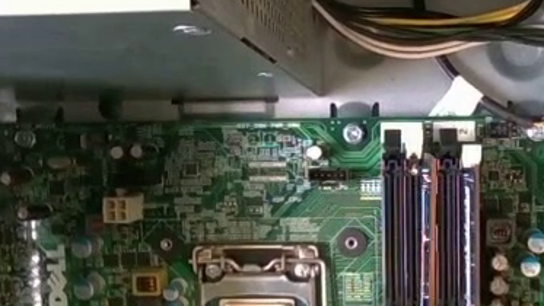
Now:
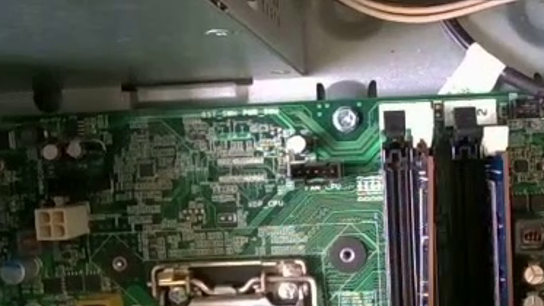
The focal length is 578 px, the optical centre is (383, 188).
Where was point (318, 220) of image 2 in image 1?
[329, 214]
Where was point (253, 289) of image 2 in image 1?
[274, 268]
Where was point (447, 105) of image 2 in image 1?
[435, 125]
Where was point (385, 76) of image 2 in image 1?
[386, 99]
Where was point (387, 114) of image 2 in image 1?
[387, 132]
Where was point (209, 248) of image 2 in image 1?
[239, 234]
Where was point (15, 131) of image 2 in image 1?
[86, 134]
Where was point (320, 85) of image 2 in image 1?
[333, 104]
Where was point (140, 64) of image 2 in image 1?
[190, 86]
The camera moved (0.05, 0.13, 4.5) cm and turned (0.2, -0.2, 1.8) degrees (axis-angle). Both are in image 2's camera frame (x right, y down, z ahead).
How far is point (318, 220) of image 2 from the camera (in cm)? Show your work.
Match in image 1: (329, 214)
Lens distortion: small
Corrected for the turn = (329, 214) rotated by (-0.2, 0.2, -1.8) degrees = (332, 218)
Disparity in x = 332 - 318 = 14 px
Pixels from centre = 332 - 383 = -51 px
Depth = (focal length * move right - pixels from centre * move ahead) / disparity = (578 * 0.05 - (-51) * 4.5) / 14 = (28.9 - (-229.5)) / 14 = 258.4 / 14 = 18.5 cm
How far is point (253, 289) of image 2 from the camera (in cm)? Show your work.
Match in image 1: (274, 268)
Lens distortion: small
Corrected for the turn = (274, 268) rotated by (-0.2, 0.2, -1.8) degrees = (279, 273)
Disparity in x = 279 - 253 = 26 px
Pixels from centre = 279 - 383 = -104 px
Depth = (focal length * move right - pixels from centre * move ahead) / disparity = (578 * 0.05 - (-104) * 4.5) / 26 = (28.9 - (-468)) / 26 = 496.9 / 26 = 19.1 cm
